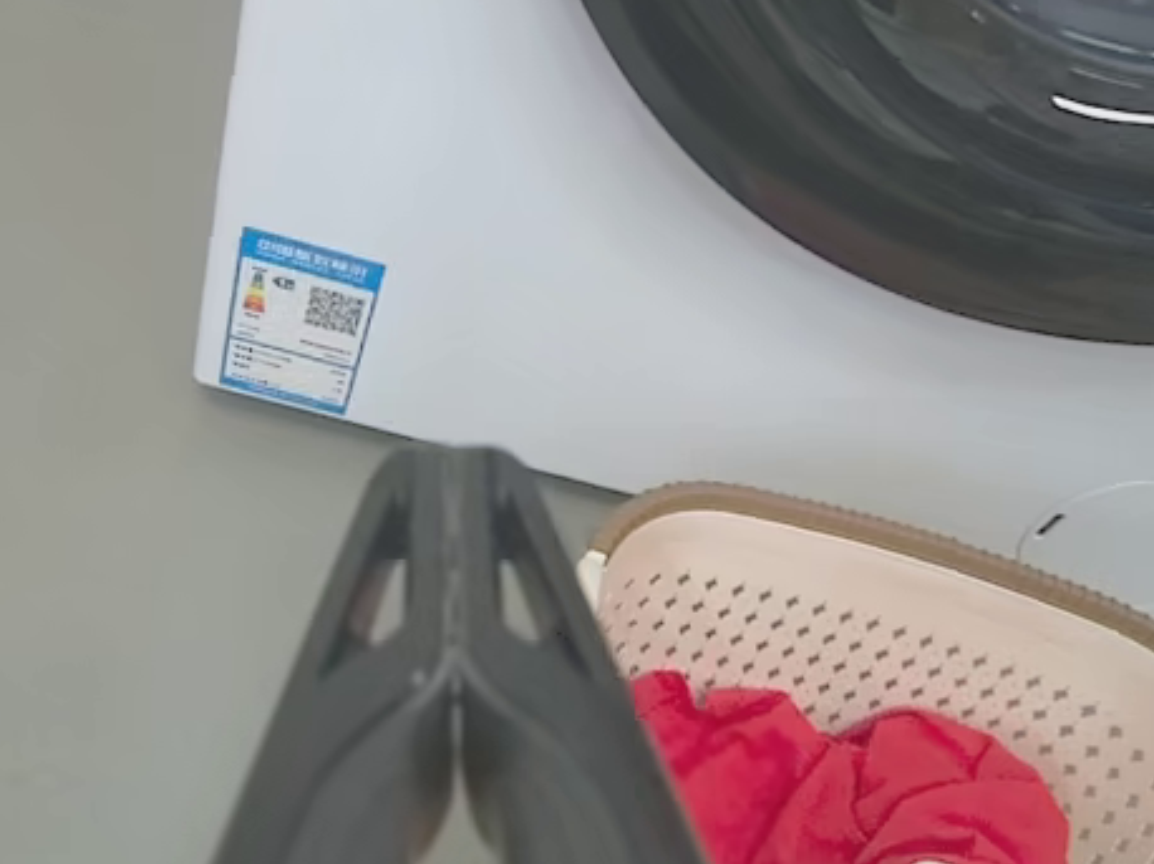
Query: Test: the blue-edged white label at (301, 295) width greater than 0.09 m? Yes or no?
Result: No.
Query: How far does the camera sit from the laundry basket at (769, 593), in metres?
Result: 0.527 m.
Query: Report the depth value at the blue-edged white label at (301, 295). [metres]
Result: 0.560 m.
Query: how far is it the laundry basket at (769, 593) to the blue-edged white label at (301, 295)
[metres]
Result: 0.245 m.
